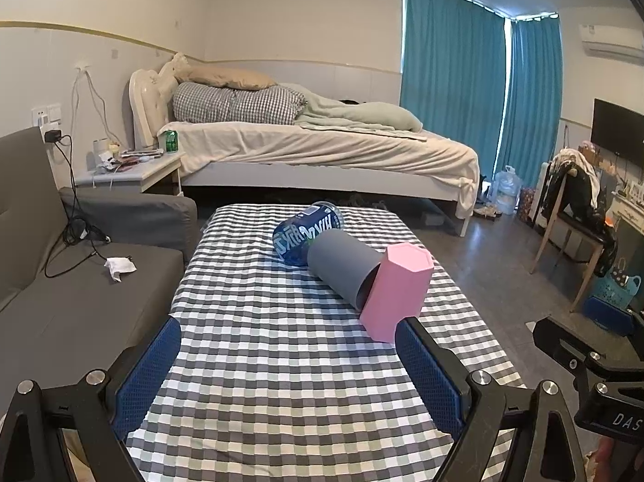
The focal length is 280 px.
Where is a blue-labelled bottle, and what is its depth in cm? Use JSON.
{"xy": [307, 234], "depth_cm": 37.8}
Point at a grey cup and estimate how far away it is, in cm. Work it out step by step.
Position in the image: (341, 269)
Edge pixels: (329, 287), (357, 238)
Apparent span = √((357 - 329)² + (287 - 238)²) = 56 px
True span ≈ 6.6 cm
Depth = focal length × true span / apparent span = 280 × 6.6 / 56 = 33.0 cm
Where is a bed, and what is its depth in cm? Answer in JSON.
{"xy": [321, 147], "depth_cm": 148.1}
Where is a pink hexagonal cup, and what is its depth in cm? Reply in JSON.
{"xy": [396, 294], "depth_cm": 25.4}
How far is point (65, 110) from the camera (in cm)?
82.1
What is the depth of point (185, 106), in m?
1.543
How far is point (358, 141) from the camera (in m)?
1.466
